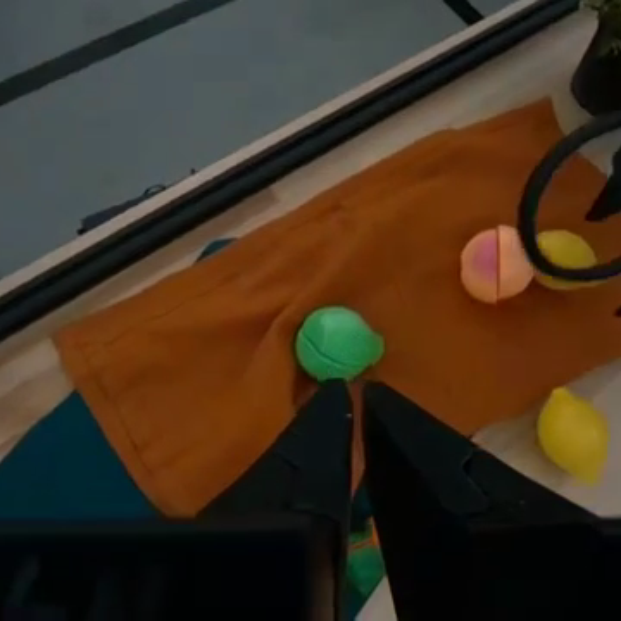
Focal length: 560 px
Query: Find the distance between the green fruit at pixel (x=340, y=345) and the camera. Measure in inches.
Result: 13.9 inches
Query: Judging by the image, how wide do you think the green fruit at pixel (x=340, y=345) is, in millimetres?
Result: 48 millimetres
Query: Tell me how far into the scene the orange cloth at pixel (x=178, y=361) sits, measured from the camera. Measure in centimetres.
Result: 37.4 centimetres
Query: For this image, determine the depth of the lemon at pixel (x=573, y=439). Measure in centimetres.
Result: 35.8 centimetres
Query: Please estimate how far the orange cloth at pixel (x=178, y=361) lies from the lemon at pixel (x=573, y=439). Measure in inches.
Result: 10.3 inches
